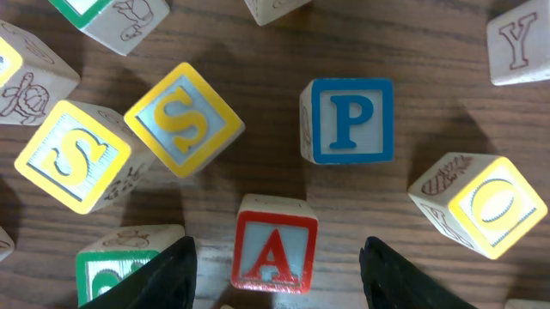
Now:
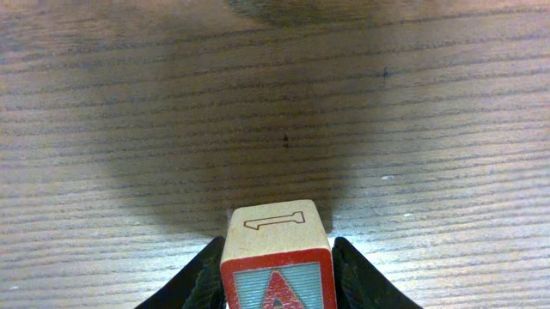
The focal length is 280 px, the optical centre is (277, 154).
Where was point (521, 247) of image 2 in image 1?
out of view
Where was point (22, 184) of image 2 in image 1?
out of view
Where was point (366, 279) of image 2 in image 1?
on the gripper
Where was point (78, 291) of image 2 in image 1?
out of view
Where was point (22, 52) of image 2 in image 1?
out of view
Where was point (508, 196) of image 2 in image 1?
out of view
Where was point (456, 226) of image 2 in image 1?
out of view
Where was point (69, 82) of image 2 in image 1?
out of view
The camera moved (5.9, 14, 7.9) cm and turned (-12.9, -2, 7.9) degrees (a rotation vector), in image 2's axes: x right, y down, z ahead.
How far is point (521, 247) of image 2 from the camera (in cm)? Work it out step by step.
In image 1: out of view, so can't triangulate
Estimated depth ≈ 10.9 cm
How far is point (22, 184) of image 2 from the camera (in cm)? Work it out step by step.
In image 1: out of view, so can't triangulate
Estimated depth ≈ 9.4 cm
